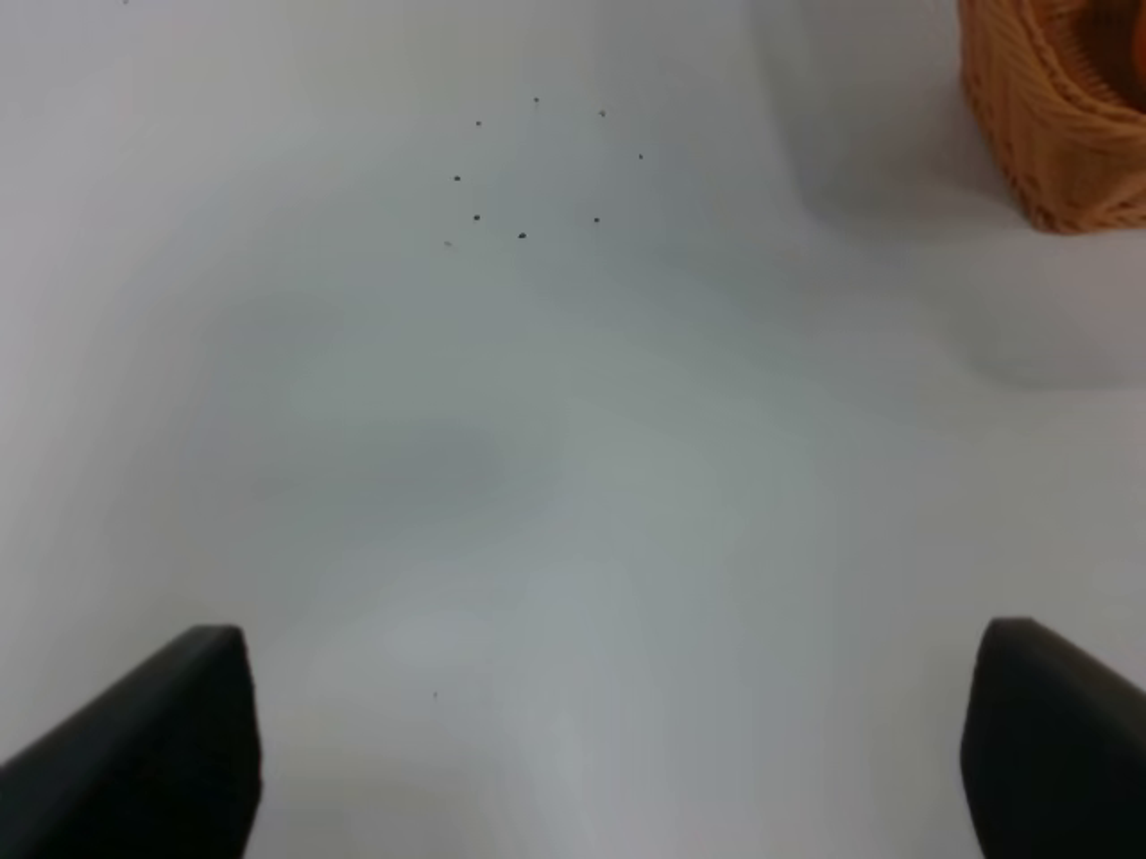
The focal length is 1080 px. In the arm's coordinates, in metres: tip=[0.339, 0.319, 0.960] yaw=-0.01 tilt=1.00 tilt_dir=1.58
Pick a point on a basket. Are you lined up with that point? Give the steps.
Basket: at (1057, 108)
Spot straight below the gripper: below the picture
Error right in the picture ≈ 0.156 m
Error up in the picture ≈ 0.257 m
Picture right, in the arm's axes = (cos(yaw), sin(yaw)) = (cos(-0.01), sin(-0.01)) = (1.000, -0.010)
Picture up, in the arm's axes = (-sin(yaw), cos(yaw)) = (0.010, 1.000)
Move = error right × picture right + error up × picture up = 0.156 × (1.000, -0.010) + 0.257 × (0.010, 1.000) = (0.159, 0.255) m
Goal = tip + move = (0.339, 0.319) + (0.159, 0.255) = (0.498, 0.574) m
Length of the move = √(0.159² + 0.255²) = 0.301 m
Lined up (within 0.02 m)? 0.301 ≥ 0.02, so no
